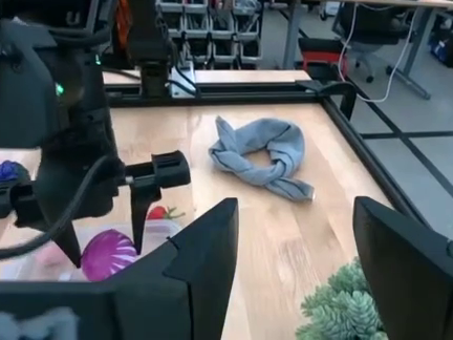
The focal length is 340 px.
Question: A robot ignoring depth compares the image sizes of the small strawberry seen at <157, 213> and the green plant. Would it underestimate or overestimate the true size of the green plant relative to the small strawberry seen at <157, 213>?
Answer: Overestimate

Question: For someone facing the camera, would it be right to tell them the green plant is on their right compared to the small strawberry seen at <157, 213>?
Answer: No

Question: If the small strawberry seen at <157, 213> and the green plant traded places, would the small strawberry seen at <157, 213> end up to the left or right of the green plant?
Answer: Right

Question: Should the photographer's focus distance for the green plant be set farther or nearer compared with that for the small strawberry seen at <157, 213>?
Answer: Nearer

